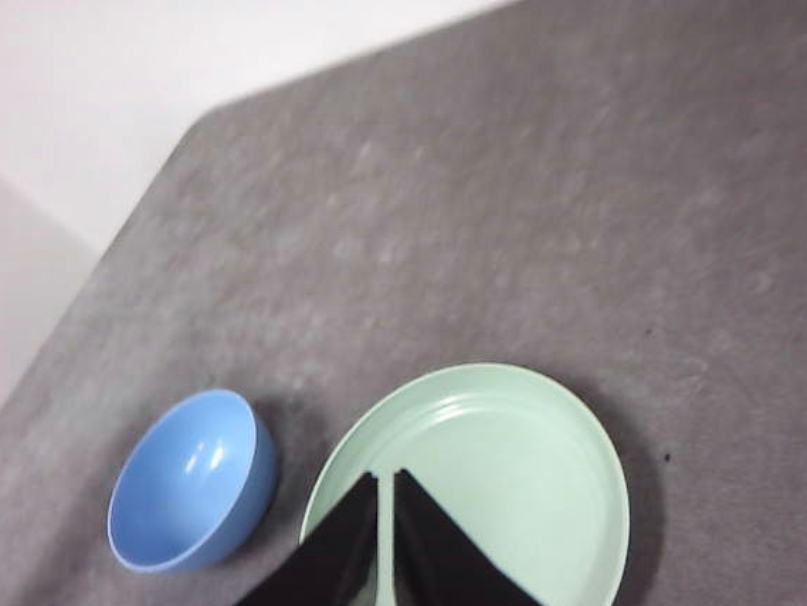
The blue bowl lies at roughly 50.6 centimetres from the camera.
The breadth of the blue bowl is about 13.0 centimetres.
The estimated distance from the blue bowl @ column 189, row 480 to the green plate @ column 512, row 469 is 26.5 centimetres.
